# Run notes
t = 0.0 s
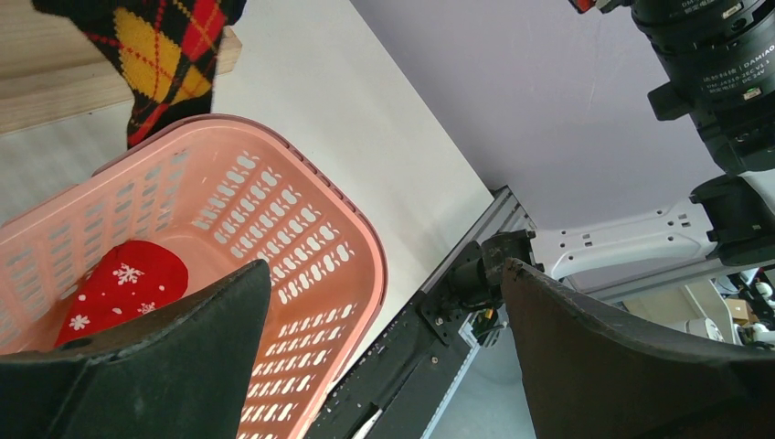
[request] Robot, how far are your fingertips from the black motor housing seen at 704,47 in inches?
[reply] 8.1 inches.
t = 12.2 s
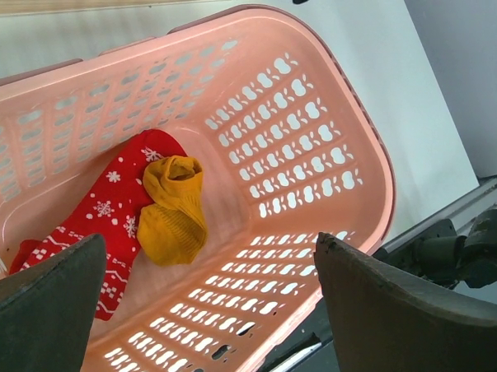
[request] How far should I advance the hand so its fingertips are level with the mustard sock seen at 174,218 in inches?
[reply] 4.9 inches.
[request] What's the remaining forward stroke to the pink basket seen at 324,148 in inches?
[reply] 5.9 inches.
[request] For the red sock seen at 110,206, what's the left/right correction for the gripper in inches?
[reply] Left: 3.5 inches.
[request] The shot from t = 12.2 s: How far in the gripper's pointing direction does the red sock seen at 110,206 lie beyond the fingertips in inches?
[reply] 4.4 inches.
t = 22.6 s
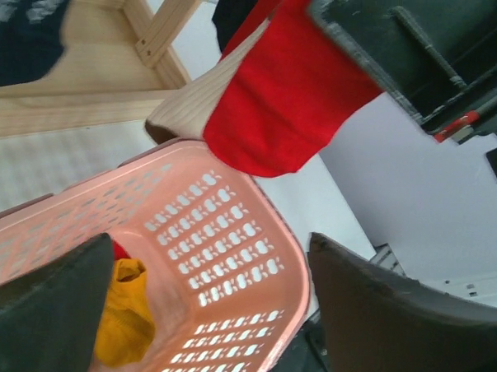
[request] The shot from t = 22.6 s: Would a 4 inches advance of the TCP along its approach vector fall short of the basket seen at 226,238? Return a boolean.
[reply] True
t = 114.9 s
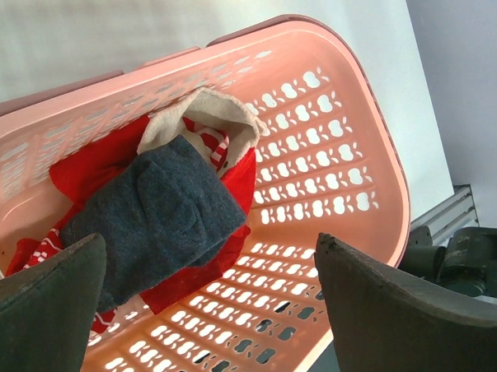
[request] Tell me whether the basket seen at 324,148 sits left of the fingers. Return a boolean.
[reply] False
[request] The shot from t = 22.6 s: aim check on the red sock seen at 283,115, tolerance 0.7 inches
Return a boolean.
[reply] False
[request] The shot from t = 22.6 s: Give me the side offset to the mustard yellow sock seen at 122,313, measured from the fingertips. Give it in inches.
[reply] Left: 3.6 inches.
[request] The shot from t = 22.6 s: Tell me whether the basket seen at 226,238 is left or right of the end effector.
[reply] Right.
